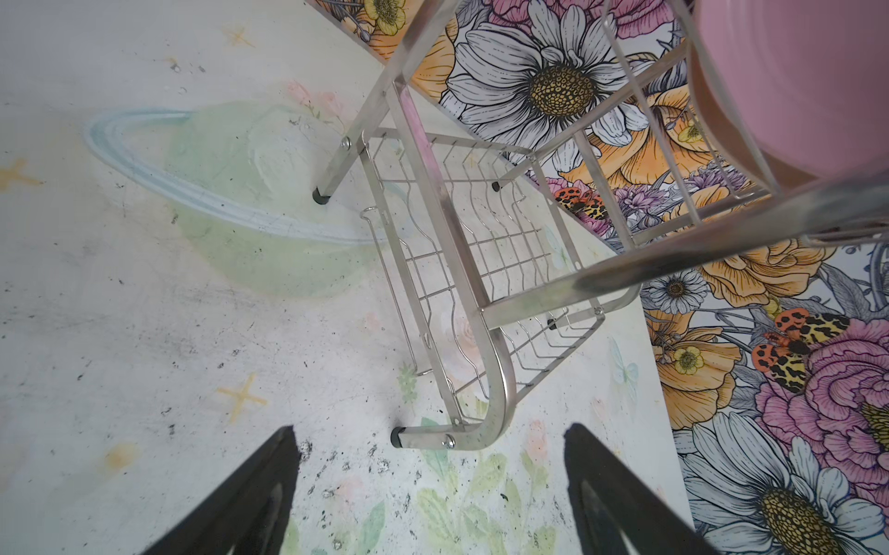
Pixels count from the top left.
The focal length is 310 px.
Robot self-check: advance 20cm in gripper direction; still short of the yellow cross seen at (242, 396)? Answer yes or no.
no
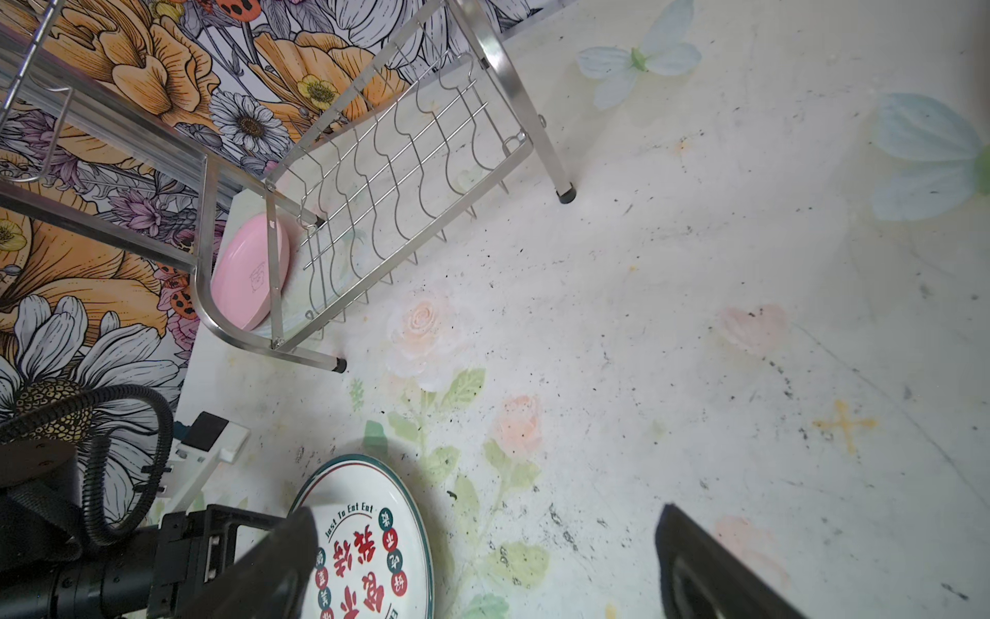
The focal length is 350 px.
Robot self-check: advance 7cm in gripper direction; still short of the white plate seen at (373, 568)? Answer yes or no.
yes
